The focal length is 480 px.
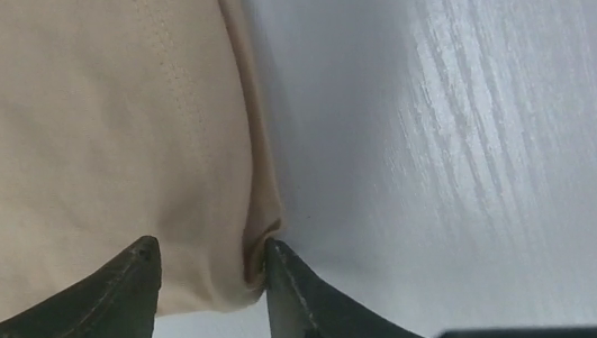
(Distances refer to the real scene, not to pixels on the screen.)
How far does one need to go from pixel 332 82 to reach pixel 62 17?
0.256 ft

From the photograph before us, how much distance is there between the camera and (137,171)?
0.474 ft

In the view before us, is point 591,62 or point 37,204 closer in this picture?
point 591,62

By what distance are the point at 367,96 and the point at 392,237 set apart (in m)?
0.042

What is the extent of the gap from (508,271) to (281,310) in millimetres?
72

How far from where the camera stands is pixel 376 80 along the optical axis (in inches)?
5.09

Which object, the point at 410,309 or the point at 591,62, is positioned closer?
the point at 591,62

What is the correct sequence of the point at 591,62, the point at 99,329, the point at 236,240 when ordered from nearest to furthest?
1. the point at 99,329
2. the point at 591,62
3. the point at 236,240

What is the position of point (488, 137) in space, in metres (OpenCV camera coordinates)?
(0.048, -0.008, 0.132)

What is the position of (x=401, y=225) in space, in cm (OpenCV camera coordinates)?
(2.9, 1.6, 14.3)

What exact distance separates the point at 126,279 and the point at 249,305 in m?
0.064

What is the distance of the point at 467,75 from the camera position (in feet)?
0.417

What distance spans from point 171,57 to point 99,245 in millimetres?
70

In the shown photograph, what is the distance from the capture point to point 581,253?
14.0 centimetres

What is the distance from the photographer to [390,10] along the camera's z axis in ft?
0.404

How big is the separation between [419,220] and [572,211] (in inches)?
1.50

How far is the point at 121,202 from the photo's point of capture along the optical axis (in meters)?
0.149

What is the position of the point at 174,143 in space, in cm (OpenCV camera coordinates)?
(-3.7, -0.8, 14.0)

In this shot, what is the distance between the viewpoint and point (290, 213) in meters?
0.145

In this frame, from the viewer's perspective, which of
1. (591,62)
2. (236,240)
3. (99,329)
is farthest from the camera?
(236,240)

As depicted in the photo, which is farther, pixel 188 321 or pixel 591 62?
pixel 188 321

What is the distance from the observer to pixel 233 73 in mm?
131

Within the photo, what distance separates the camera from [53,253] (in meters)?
0.159
